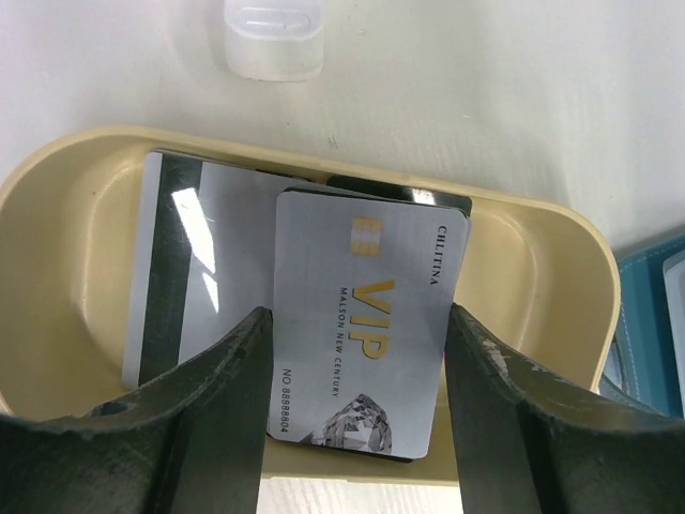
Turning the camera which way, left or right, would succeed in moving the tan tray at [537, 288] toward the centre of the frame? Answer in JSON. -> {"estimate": "right"}
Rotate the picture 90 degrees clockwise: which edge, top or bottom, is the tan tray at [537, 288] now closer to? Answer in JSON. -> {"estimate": "bottom"}
